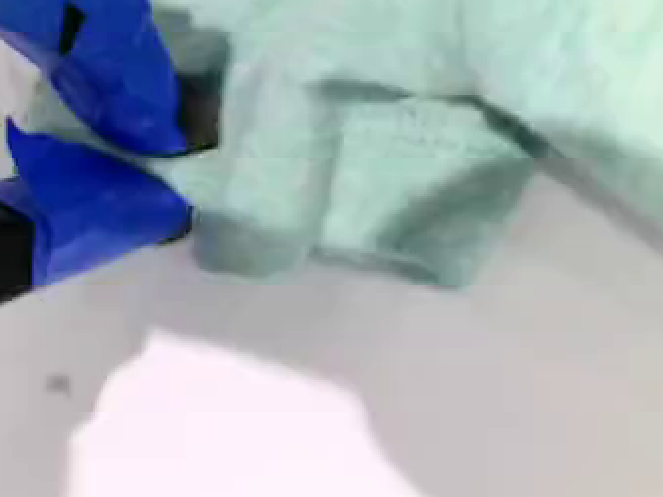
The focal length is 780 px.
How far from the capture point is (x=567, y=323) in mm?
119

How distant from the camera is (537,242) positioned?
12.1 cm

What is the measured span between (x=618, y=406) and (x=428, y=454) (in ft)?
0.098

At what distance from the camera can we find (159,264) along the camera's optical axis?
0.153 m

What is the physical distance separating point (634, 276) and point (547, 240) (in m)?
0.013

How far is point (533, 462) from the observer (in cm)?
12.2

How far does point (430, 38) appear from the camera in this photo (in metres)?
0.108

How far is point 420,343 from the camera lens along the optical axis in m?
0.129

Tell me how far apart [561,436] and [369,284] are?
37mm

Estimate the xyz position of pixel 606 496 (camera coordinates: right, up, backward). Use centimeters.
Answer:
(3.9, -3.5, -11.7)

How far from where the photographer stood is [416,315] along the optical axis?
13.0 centimetres

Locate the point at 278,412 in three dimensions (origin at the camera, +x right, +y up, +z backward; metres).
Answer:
(-0.010, -0.030, -0.142)

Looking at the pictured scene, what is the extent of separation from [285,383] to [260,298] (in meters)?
0.016

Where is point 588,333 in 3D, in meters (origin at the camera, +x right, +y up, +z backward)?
(0.036, -0.012, -0.118)

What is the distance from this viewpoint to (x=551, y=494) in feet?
0.397

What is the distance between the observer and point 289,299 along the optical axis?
5.51 inches
